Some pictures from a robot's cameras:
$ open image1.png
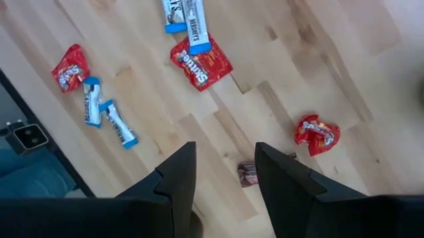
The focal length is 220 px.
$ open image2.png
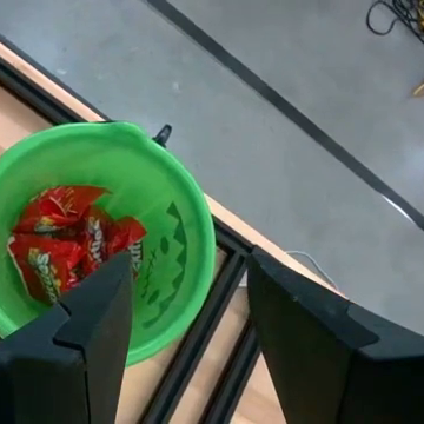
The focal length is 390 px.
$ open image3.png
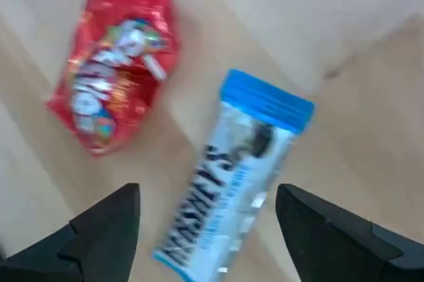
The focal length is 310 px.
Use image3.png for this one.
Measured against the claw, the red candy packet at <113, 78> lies left.
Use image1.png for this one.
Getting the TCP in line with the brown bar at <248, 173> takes 49 millimeters right and 153 millimeters down.
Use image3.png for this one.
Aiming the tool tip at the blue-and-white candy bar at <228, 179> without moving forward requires 5 millimeters right and 4 millimeters up.
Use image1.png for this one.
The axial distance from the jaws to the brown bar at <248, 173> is 199 millimeters.
